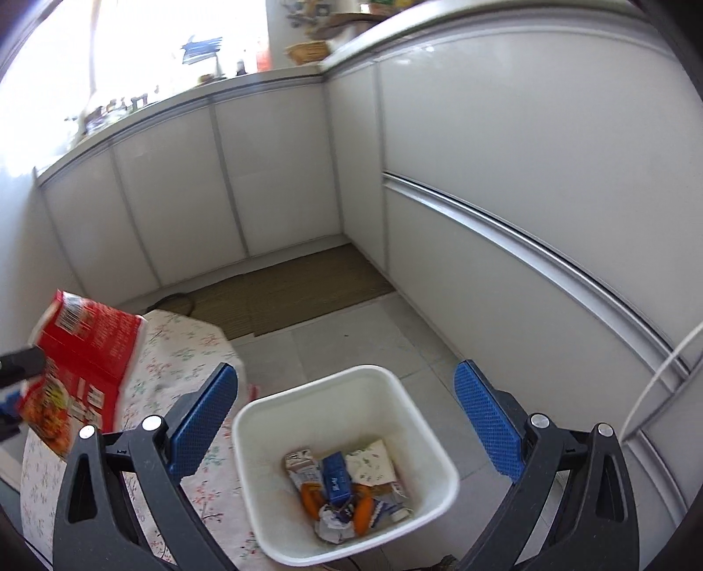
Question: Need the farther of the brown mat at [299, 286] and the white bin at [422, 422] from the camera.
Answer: brown mat

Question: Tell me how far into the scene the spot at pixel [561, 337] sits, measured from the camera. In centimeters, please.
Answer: 28.2

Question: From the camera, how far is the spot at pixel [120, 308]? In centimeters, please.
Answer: 89.1

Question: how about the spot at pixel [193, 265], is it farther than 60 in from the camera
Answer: no

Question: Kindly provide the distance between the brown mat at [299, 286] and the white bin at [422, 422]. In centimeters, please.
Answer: 76.0

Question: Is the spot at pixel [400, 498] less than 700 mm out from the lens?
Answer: yes

